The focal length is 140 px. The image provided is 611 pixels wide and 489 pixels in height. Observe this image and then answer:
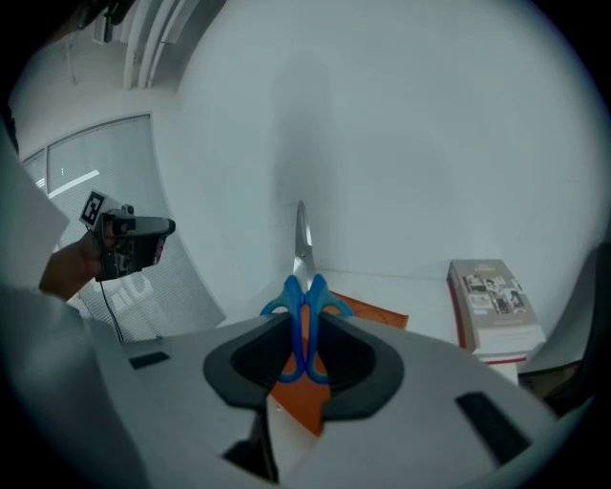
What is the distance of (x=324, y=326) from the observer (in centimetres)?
9.4

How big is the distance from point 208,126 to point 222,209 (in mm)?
536

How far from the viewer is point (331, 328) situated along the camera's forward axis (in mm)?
86

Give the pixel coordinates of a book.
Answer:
[495, 307]

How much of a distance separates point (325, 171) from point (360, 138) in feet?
0.463

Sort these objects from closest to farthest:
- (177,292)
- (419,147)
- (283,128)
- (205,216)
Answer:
(419,147), (283,128), (205,216), (177,292)

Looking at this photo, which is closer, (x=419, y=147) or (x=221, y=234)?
(x=419, y=147)

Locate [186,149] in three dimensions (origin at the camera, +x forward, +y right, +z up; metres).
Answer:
(0.830, -0.954, 0.745)

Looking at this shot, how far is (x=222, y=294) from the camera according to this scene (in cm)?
118.2

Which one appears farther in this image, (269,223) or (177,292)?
(177,292)

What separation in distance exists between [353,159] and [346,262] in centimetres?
35.0

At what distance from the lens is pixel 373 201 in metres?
0.379

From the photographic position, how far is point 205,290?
1.181 metres

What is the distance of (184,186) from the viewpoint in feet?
2.888

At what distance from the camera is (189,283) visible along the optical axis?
1.075m

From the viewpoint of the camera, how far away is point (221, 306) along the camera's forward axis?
1311mm

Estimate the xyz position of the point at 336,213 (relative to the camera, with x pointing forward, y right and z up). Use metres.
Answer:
(0.466, 0.101, 0.097)

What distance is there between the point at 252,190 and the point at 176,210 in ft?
3.026
